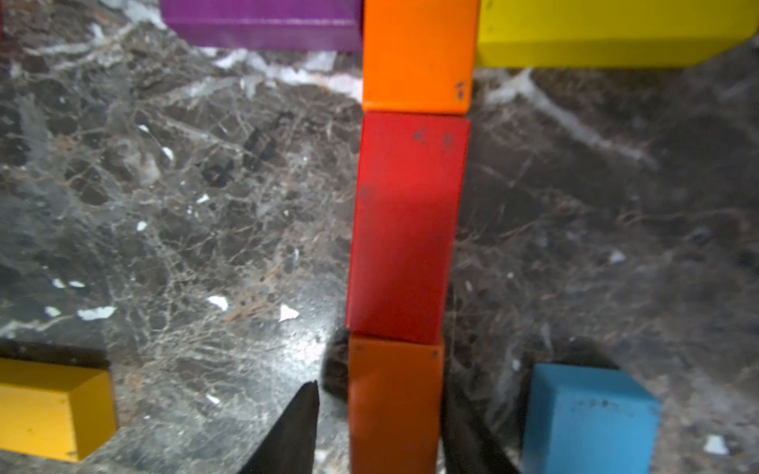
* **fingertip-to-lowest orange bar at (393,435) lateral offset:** 0.5 centimeters to the right.
